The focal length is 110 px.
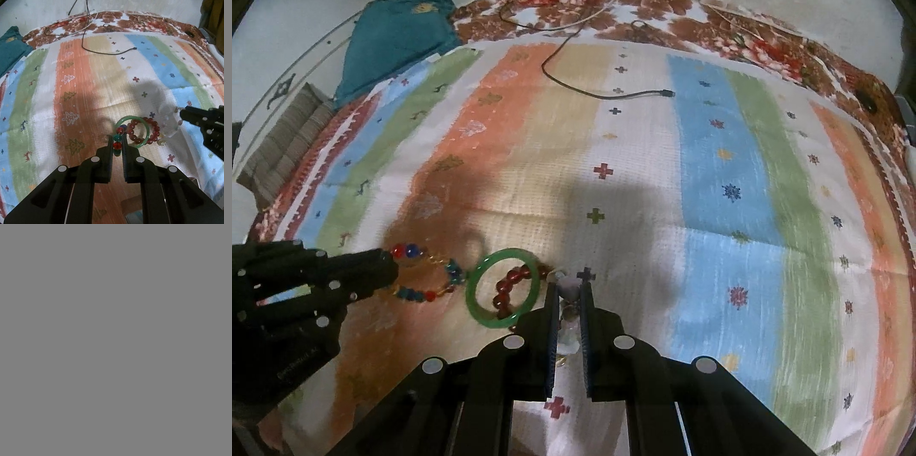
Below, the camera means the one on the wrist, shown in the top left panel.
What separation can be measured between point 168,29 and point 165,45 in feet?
1.031

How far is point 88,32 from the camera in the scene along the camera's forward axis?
0.438 m

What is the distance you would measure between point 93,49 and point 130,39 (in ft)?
0.638

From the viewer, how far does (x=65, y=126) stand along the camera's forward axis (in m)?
0.218

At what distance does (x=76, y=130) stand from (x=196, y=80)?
46.1 cm

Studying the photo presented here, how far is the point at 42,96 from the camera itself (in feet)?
0.818

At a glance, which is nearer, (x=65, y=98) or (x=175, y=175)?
(x=175, y=175)

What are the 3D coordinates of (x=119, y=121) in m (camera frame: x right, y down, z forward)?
(0.017, 0.021, 0.230)

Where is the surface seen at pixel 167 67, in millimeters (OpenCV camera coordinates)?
(199, -165, 324)

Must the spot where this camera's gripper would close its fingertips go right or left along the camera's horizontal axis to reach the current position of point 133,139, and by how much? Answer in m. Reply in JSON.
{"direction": "right", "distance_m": 0.038}

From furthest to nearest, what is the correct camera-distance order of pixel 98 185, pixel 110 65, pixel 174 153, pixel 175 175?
1. pixel 110 65
2. pixel 174 153
3. pixel 98 185
4. pixel 175 175

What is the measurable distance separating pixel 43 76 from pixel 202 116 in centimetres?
41.4

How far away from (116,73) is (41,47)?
446mm

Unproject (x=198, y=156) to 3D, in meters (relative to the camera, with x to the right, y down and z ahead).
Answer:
(0.215, 0.111, 0.183)

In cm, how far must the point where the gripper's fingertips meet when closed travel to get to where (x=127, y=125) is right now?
10.3

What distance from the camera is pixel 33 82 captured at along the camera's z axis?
0.275 metres

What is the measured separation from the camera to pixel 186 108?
0.450 ft

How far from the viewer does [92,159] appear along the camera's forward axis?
7.8 cm

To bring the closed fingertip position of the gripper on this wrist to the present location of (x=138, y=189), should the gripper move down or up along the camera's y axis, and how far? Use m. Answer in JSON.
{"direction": "down", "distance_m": 0.115}

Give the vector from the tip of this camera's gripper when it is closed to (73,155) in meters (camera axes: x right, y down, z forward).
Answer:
(-0.083, 0.048, 0.059)

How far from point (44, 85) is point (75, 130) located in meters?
0.183

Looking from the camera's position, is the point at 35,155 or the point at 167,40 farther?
the point at 167,40

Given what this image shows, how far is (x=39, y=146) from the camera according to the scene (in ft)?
0.624

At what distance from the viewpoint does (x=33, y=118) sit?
8.56 inches

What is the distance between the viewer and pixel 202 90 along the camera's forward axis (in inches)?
11.49

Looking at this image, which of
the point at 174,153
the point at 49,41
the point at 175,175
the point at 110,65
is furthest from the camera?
the point at 49,41

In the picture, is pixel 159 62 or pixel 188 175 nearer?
pixel 188 175
